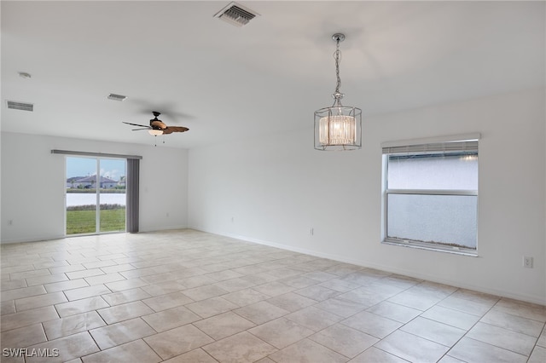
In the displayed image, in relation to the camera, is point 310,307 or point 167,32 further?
point 310,307

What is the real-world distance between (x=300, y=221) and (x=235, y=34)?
13.6ft

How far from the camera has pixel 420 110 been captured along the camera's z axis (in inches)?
173

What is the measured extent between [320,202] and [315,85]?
2539mm

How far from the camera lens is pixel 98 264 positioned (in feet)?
16.3

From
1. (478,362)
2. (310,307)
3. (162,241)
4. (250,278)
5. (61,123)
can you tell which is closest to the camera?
(478,362)

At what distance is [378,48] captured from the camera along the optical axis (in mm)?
2621

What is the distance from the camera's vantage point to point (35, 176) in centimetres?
689

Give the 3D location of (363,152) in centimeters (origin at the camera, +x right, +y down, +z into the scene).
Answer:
(147, -48, 497)

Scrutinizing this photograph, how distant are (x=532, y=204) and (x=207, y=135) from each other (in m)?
5.70

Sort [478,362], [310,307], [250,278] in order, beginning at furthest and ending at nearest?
[250,278]
[310,307]
[478,362]

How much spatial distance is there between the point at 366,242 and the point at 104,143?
675cm

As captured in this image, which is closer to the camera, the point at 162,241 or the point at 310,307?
the point at 310,307

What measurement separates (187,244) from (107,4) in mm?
5412

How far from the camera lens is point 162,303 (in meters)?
3.34

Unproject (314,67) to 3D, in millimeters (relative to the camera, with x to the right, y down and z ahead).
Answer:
(409, -1125, 3043)

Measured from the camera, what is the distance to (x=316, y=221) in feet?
18.5

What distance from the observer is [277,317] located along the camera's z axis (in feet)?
9.96

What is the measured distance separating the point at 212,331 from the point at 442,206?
11.3 ft

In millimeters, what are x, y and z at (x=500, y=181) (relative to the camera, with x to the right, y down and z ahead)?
(2747, -5, 3723)

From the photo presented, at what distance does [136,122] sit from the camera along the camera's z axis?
18.5 feet

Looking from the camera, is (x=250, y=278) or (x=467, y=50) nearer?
(x=467, y=50)

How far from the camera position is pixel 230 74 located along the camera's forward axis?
326cm
